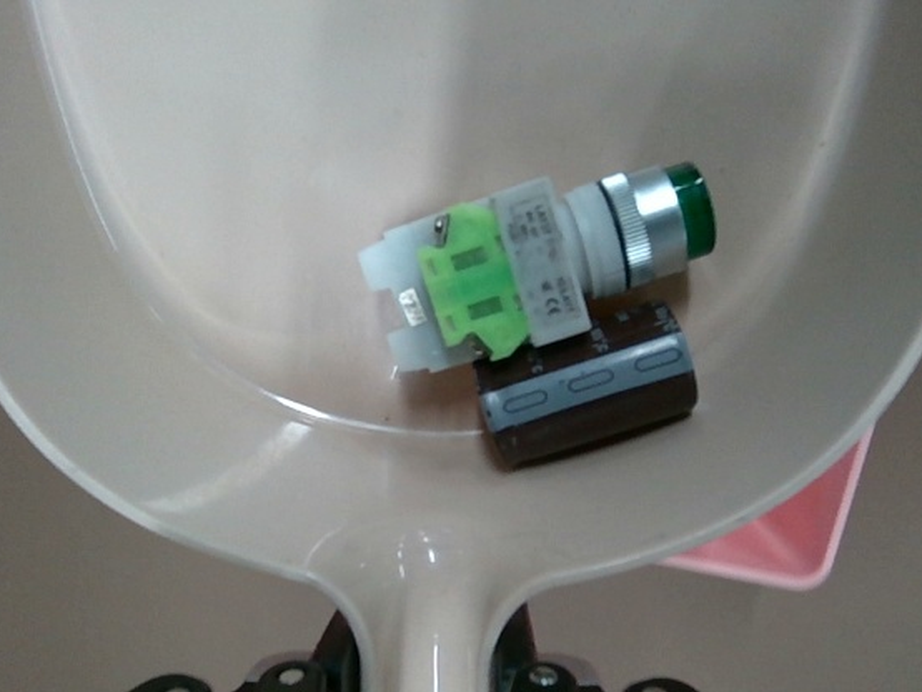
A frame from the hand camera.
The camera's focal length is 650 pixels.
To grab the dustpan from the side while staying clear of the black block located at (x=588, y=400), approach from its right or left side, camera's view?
Left

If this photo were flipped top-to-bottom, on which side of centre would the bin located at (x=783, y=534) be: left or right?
Right

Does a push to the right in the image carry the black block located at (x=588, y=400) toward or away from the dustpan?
Away from

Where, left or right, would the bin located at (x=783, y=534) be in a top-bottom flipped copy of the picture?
Right

